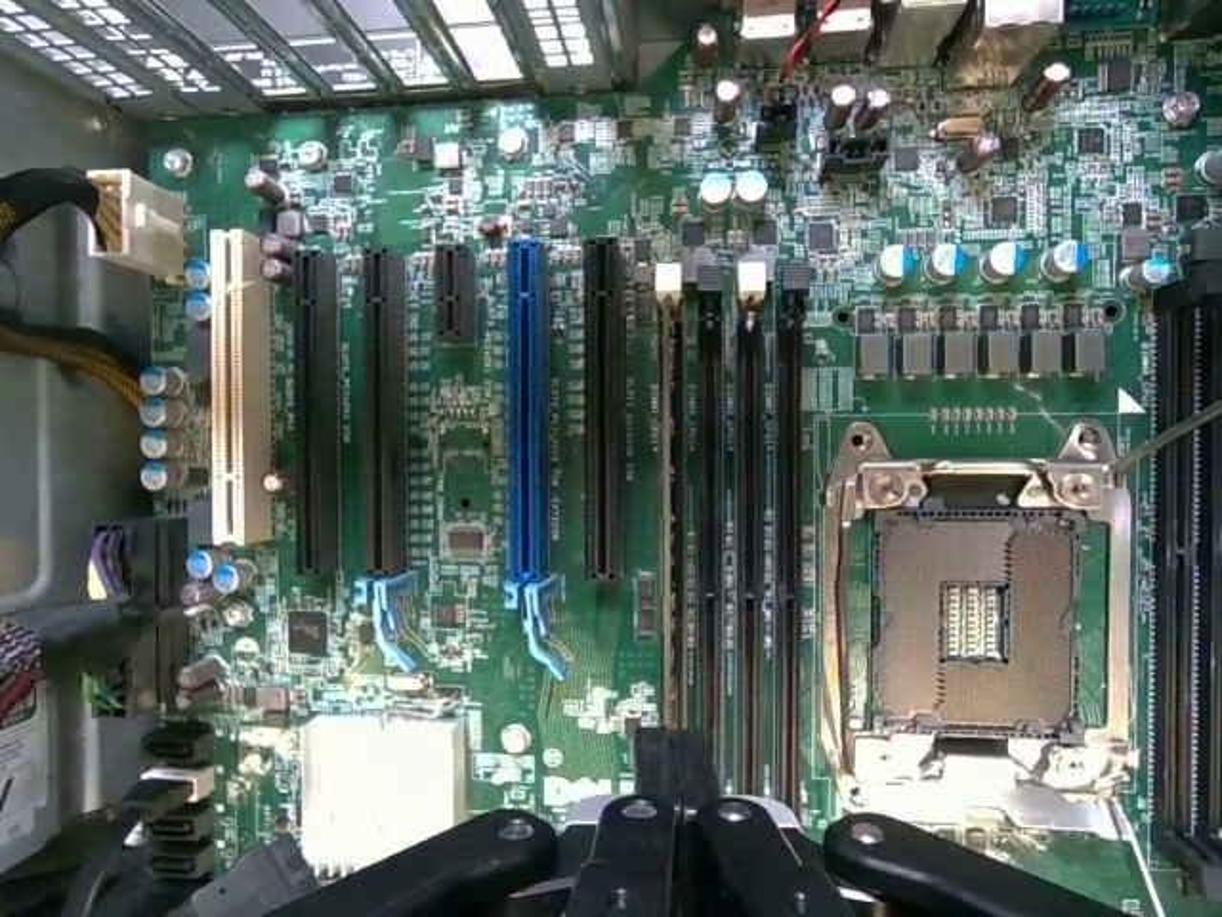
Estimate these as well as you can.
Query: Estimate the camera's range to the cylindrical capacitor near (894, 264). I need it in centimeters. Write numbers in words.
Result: Nineteen centimetres.
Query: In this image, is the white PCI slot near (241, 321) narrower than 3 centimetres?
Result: Yes.
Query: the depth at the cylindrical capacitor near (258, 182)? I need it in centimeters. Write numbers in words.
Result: Twenty-one centimetres.
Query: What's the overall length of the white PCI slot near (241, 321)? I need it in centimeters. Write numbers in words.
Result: Eight centimetres.
